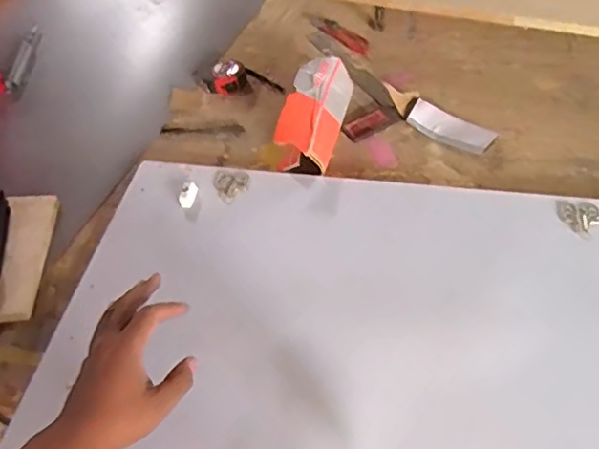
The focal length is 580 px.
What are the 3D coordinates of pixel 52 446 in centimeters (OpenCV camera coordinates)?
(-20.8, 18.6, 49.4)

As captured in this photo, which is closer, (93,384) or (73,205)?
(93,384)

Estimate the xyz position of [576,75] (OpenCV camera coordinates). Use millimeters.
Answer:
(494, -265, 1024)

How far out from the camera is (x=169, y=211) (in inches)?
34.34

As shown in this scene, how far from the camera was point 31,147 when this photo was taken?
100.7cm

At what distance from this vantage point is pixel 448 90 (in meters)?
1.044

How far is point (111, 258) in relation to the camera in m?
0.827

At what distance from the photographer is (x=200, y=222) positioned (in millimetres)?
865

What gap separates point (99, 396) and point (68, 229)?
0.524 m

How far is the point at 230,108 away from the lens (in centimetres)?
106.8

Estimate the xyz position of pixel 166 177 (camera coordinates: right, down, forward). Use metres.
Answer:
(-0.211, -0.075, 0.933)

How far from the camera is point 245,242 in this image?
0.829 m

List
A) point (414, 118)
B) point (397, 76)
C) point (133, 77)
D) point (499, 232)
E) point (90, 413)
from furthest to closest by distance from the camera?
point (133, 77) → point (397, 76) → point (414, 118) → point (499, 232) → point (90, 413)

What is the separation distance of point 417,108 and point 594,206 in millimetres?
319

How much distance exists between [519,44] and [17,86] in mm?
978

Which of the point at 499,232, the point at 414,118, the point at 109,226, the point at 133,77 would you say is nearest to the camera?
the point at 499,232

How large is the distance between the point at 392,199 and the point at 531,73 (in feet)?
1.437

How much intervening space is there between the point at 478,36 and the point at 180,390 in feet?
2.932

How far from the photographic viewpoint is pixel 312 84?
94.0cm

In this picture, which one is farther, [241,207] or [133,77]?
[133,77]

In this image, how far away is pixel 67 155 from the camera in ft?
3.308

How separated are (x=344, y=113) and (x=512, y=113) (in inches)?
11.39
